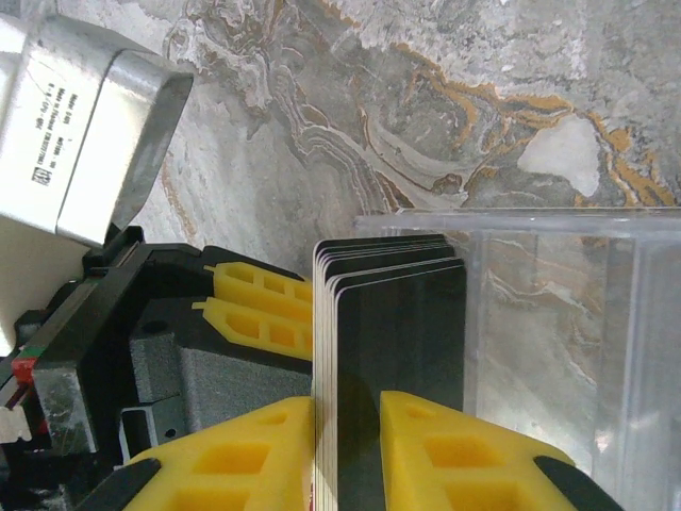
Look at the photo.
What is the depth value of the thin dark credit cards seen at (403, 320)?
9.9 cm

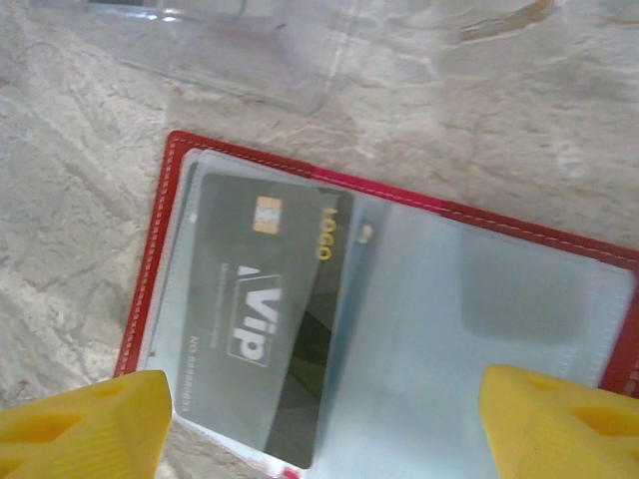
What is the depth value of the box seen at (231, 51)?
14.1 cm

